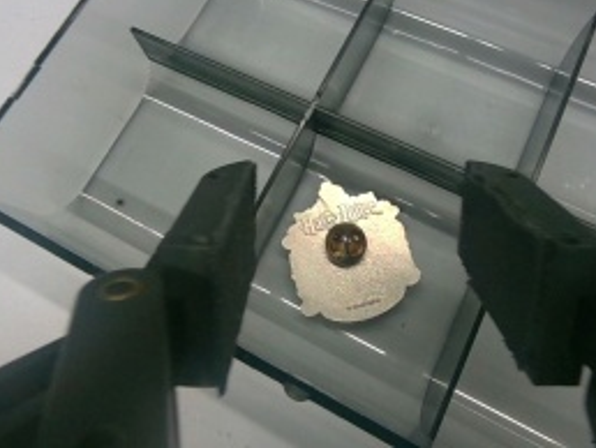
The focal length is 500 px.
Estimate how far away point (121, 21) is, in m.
0.141
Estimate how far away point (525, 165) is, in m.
0.136
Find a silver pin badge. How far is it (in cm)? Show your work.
Location: (354, 271)
Endpoints: (330, 184), (367, 317)
Size in pixels = sqrt((367 - 330)^2 + (317 - 184)^2) = 138 px
Real size ≈ 3.9 cm
Depth = focal length * real size / size in pixels = 500 * 3.9 / 138 = 14.1 cm
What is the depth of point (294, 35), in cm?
16.8
